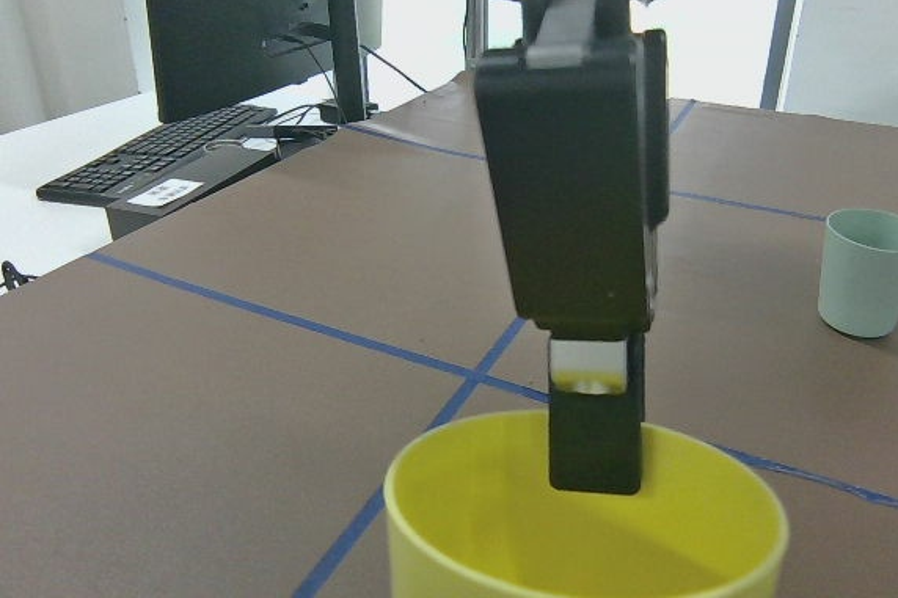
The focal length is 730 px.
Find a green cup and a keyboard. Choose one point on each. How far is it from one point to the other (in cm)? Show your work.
Green cup: at (876, 251), depth ≈ 54.2 cm
Keyboard: at (168, 146), depth ≈ 113.0 cm
Gap across the image ≈ 80.8 cm
Depth gap = 113.0 - 54.2 = 58.8 cm
Straight-line distance = √(gap across the image² + depth gap²) = √(80.8² + 58.8²) = 99.9 cm
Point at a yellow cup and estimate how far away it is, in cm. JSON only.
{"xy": [479, 528], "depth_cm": 16.6}
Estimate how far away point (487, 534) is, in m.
0.167
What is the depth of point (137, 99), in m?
1.401
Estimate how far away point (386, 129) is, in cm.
99.6
